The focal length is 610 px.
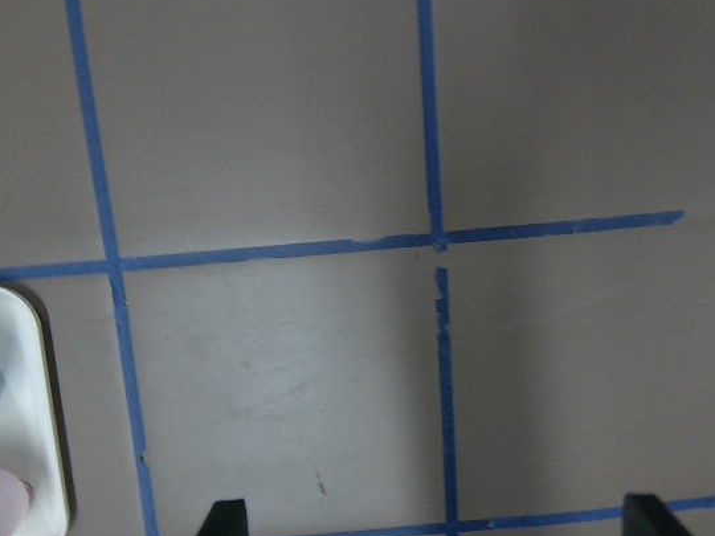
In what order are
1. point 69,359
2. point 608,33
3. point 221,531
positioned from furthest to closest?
point 69,359 → point 608,33 → point 221,531

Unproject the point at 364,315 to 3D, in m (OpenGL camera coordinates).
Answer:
(0.006, -0.037, -0.475)

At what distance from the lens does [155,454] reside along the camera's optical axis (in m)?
0.494

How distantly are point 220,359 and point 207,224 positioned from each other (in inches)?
4.14

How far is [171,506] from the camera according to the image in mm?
501

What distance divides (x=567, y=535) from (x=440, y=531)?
108 mm

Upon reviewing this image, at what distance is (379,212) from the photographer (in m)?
0.463

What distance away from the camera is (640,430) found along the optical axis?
19.24 inches

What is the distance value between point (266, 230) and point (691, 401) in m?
0.367

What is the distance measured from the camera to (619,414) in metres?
0.487

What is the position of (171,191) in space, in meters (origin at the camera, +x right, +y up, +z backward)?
(-0.137, 0.057, -0.462)

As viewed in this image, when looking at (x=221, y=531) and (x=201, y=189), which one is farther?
(x=201, y=189)

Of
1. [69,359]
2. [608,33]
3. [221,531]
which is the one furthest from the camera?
[69,359]

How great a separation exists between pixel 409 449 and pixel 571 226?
21.7cm

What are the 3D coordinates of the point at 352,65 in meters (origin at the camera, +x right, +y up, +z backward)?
(-0.003, 0.146, -0.448)

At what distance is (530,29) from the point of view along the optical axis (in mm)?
443

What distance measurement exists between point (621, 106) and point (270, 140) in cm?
26.0

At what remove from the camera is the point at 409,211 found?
463 millimetres

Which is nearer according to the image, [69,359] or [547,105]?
[547,105]

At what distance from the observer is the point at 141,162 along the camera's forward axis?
459 millimetres

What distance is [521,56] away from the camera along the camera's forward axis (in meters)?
0.446

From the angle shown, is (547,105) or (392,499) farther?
(392,499)

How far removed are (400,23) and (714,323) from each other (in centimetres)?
33.5
